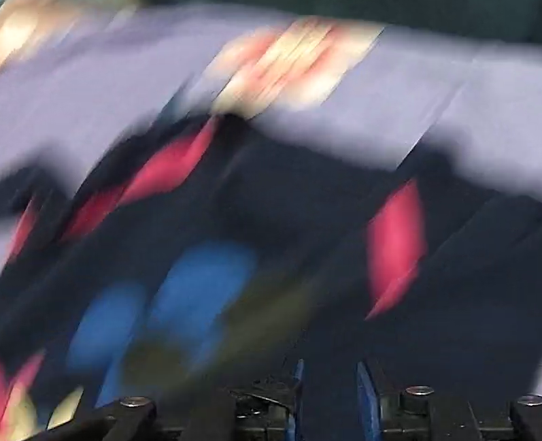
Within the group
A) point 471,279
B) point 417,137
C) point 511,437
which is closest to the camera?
point 511,437

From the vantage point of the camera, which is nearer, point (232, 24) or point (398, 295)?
point (398, 295)

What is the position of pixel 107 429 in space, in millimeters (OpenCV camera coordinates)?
(-29, 35, 80)

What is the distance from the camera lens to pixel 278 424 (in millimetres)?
91

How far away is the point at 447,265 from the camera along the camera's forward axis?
0.744ft

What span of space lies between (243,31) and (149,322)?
1.047ft

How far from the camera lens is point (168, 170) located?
0.353 m

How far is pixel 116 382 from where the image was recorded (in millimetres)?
257

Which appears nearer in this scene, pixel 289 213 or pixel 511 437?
pixel 511 437

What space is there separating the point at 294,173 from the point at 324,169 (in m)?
0.019

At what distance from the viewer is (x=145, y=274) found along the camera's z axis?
0.300 meters

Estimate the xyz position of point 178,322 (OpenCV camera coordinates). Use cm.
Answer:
(-5.1, 5.5, 27.0)

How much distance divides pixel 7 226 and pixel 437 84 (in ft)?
1.191

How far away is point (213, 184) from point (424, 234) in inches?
5.71

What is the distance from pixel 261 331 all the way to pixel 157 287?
0.078m

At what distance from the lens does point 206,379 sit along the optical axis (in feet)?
0.780

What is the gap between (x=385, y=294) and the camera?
0.232 m

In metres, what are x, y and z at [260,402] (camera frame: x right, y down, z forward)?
(-0.003, 0.036, 0.097)

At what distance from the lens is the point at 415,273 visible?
23.2 centimetres

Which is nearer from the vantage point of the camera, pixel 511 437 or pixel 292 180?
pixel 511 437

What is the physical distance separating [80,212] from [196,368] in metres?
0.178

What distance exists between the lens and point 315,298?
247 mm

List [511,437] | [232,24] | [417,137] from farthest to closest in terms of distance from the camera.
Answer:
1. [232,24]
2. [417,137]
3. [511,437]
